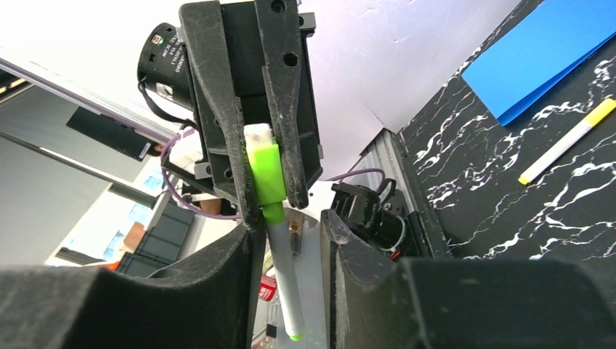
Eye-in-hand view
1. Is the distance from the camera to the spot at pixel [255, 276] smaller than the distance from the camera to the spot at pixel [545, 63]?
Yes.
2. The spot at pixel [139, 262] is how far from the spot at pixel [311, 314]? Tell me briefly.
About 199.7 cm apart.
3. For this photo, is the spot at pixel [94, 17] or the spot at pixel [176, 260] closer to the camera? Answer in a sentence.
The spot at pixel [94, 17] is nearer the lens.
